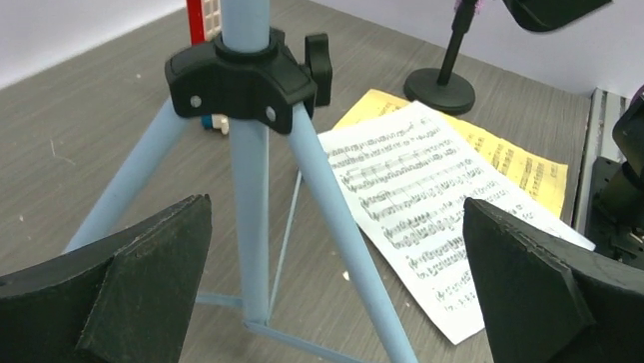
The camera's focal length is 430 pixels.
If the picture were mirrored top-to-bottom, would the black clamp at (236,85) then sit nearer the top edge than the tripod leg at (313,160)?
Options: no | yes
no
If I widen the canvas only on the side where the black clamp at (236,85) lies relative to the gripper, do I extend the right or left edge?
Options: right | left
left
